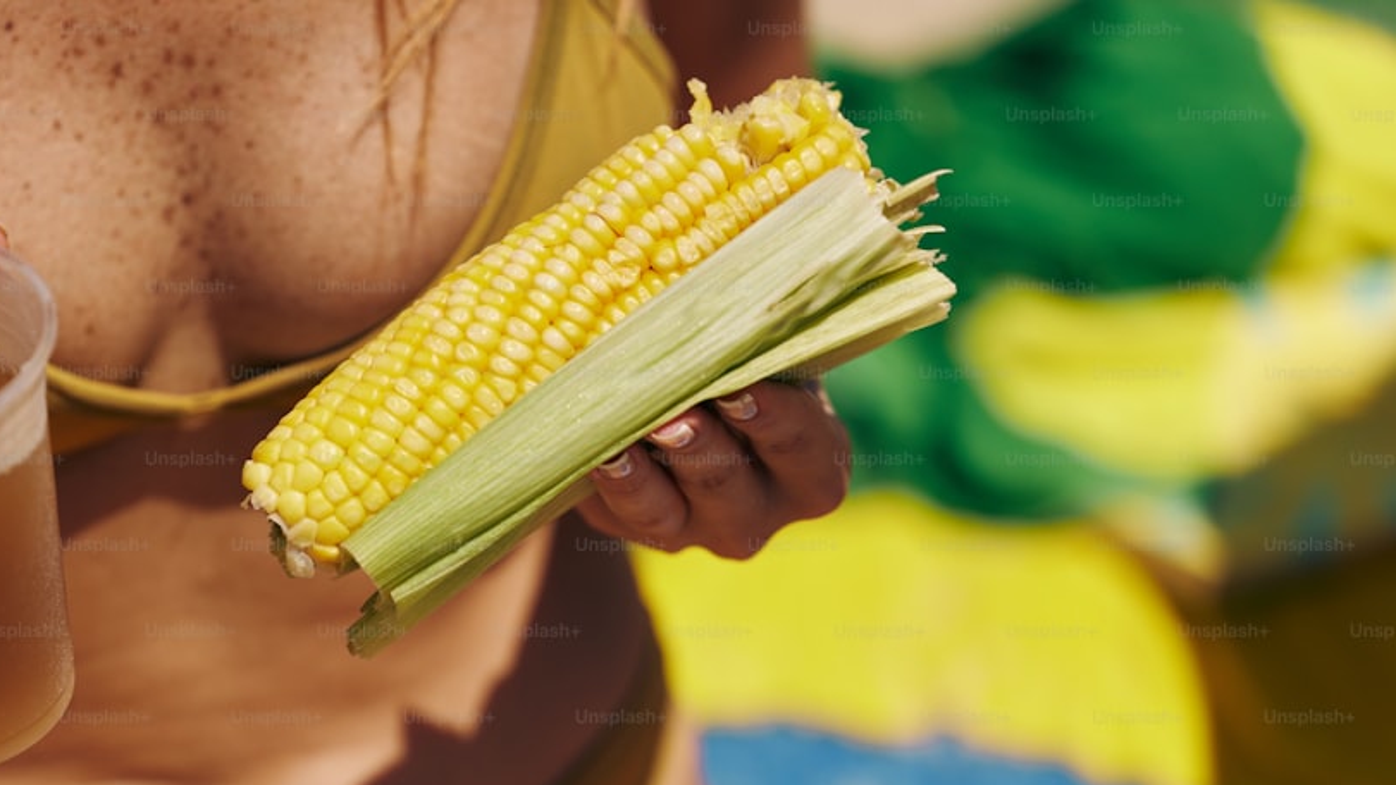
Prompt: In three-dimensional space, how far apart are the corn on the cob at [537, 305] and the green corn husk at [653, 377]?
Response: Approx. 3.4 cm.

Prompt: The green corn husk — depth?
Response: Approx. 65.5 cm.

